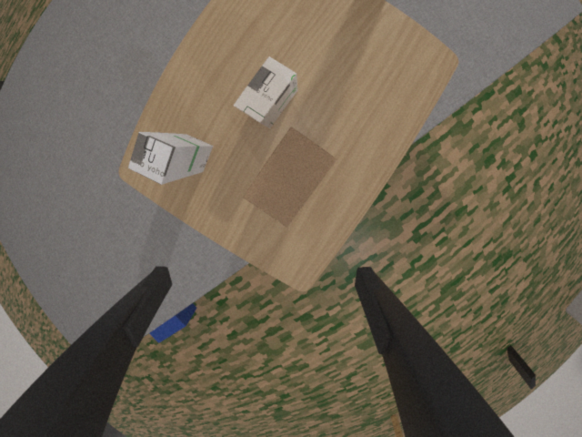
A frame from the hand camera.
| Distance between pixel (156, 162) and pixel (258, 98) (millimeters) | 132 mm |
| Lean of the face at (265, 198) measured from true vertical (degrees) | 90° |
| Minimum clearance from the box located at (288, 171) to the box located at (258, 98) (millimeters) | 36 mm |
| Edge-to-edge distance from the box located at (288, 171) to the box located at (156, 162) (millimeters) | 95 mm |
